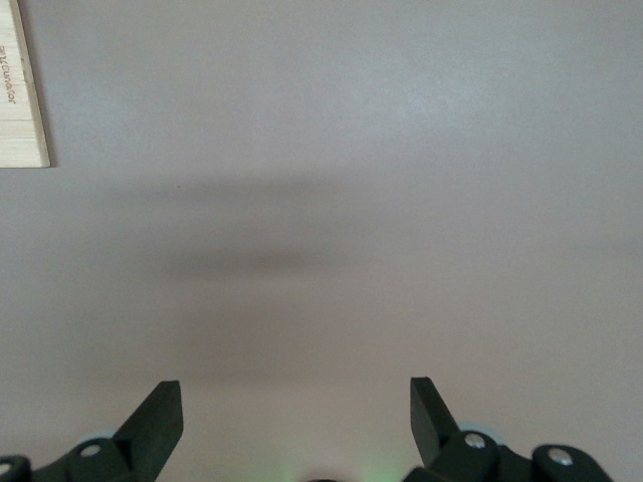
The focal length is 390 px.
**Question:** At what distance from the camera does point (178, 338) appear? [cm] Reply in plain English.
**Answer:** From the lens, point (178, 338) is about 62.3 centimeters away.

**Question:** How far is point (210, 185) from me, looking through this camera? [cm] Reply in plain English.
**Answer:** Point (210, 185) sits 55.4 centimeters from the camera.

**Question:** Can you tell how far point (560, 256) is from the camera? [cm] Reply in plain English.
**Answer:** In this image, the depth of point (560, 256) is roughly 55.1 centimeters.

